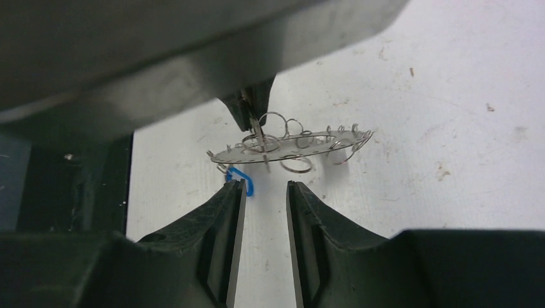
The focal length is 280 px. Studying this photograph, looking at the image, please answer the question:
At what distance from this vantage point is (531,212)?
0.27 m

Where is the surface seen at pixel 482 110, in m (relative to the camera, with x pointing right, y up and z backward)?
(0.238, 0.049, -0.309)

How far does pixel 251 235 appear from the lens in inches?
11.64

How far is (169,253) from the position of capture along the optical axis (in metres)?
0.04

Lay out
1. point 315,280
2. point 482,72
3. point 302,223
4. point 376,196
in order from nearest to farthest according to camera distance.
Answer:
point 315,280 < point 302,223 < point 376,196 < point 482,72

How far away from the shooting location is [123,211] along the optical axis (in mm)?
318

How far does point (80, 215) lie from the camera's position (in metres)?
0.32

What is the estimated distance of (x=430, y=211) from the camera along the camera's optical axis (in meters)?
0.28

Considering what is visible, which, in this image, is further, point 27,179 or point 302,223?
point 27,179

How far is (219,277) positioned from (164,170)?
10.45 inches

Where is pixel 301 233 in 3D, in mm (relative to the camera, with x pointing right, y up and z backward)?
(11, -29, -102)

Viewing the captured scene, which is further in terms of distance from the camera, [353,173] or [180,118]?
[180,118]

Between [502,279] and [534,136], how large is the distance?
0.37 meters

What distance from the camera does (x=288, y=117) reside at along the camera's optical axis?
331mm

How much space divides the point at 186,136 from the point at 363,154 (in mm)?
208

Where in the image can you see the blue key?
(250, 188)

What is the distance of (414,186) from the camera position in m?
0.29

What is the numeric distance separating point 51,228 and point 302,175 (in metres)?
0.29

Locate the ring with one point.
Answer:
[308,142]
